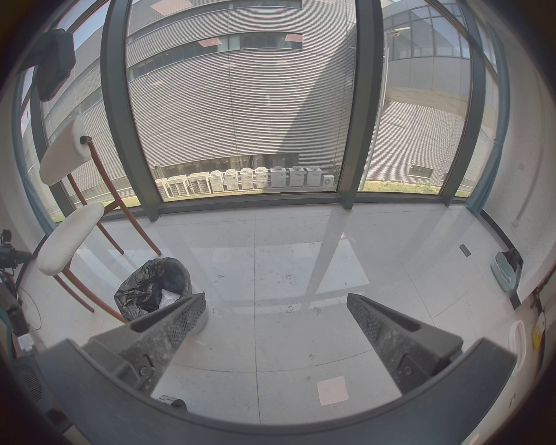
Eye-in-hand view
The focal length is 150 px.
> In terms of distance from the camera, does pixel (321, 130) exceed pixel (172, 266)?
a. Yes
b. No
a. Yes
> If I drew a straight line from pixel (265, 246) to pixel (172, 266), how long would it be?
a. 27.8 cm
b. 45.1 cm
b. 45.1 cm
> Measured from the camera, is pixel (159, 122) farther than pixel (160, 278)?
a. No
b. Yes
b. Yes
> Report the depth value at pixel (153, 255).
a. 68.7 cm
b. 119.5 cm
a. 68.7 cm
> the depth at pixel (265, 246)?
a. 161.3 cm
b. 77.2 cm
b. 77.2 cm
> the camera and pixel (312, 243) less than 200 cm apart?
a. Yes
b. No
a. Yes
